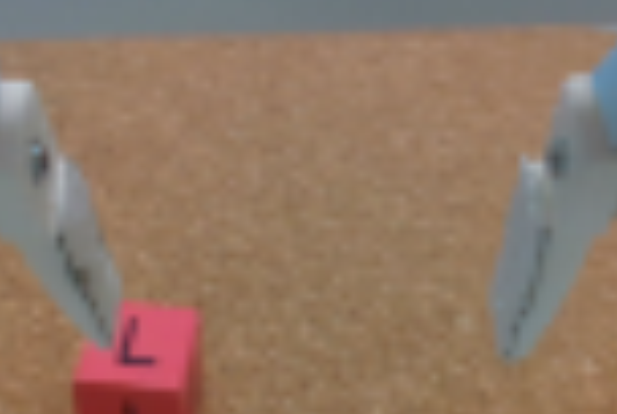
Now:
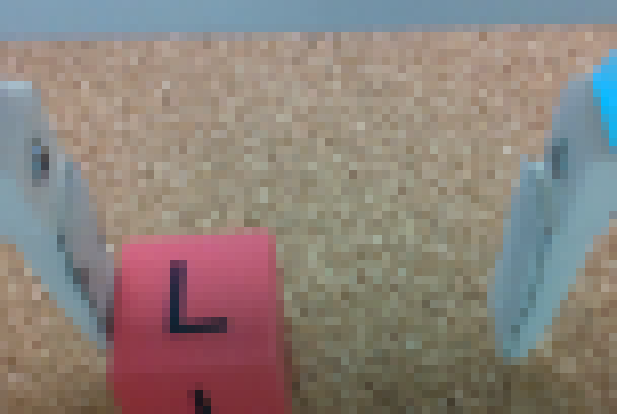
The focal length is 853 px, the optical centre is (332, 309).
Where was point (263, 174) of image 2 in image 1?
[215, 271]
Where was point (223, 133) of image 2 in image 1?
[192, 237]
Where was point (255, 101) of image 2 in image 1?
[221, 219]
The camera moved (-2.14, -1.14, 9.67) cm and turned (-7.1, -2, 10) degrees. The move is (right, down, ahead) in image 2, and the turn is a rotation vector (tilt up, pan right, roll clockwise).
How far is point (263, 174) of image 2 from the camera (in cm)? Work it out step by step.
Match in image 1: (215, 271)
Lens distortion: small
Corrected for the turn = (215, 271) rotated by (7.1, 2, -10) degrees = (230, 183)
Disparity in x = 230 - 263 = -33 px
Pixels from centre = 230 - 332 = -102 px
Depth = (focal length * move right - pixels from centre * move ahead) / disparity = (853 * (-2.14) - (-102) * 9.67) / (-33) = (-1825.42 - (-986.34)) / (-33) = -839.08 / (-33) = 25.4 cm
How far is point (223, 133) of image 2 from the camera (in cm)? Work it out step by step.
Match in image 1: (192, 237)
Lens distortion: small
Corrected for the turn = (192, 237) rotated by (7.1, 2, -10) degrees = (201, 153)
Disparity in x = 201 - 223 = -22 px
Pixels from centre = 201 - 332 = -131 px
Depth = (focal length * move right - pixels from centre * move ahead) / disparity = (853 * (-2.14) - (-131) * 9.67) / (-22) = (-1825.42 - (-1266.77)) / (-22) = -558.65 / (-22) = 25.4 cm
